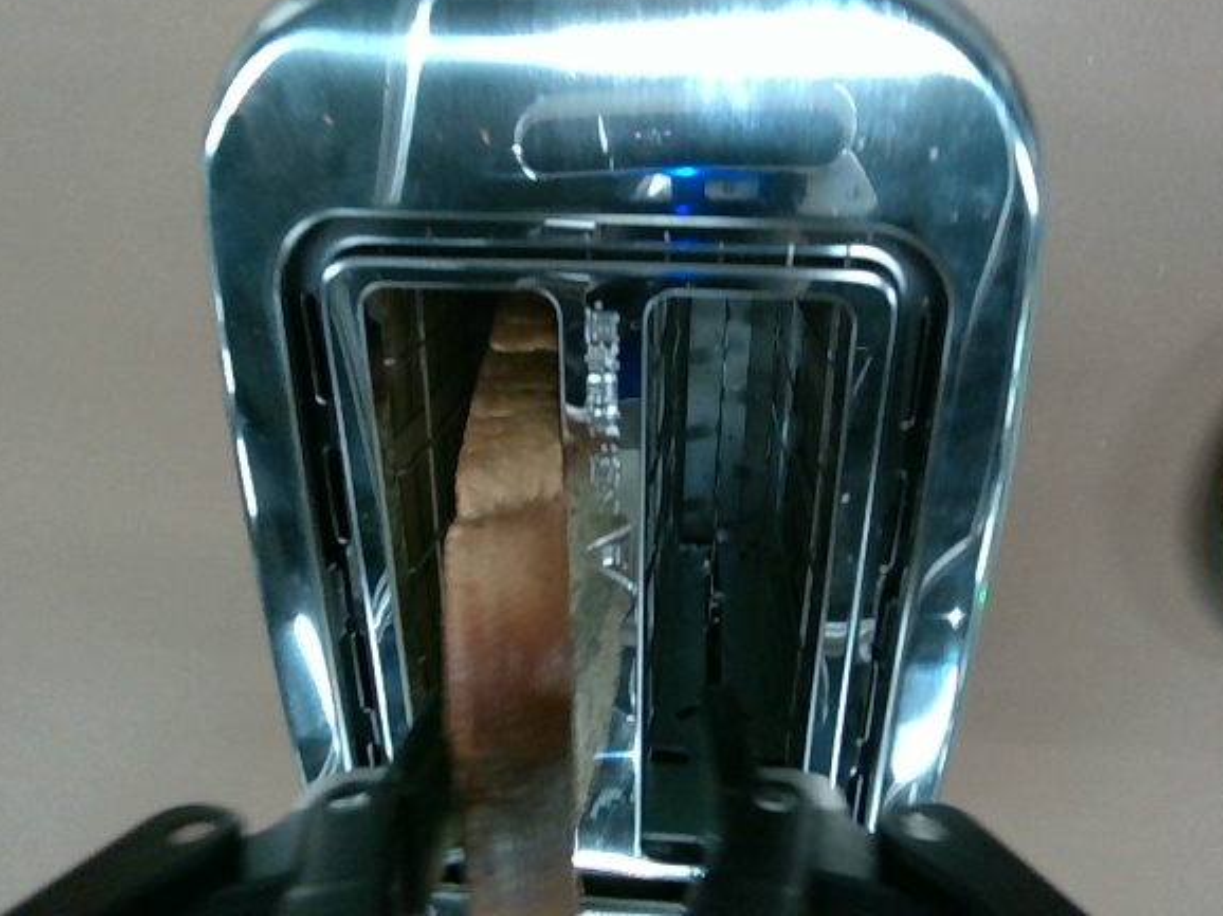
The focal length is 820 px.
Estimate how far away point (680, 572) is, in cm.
24.0
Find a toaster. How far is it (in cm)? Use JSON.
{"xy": [752, 159], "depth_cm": 13.1}
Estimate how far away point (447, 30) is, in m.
0.129
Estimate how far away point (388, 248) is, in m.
0.144
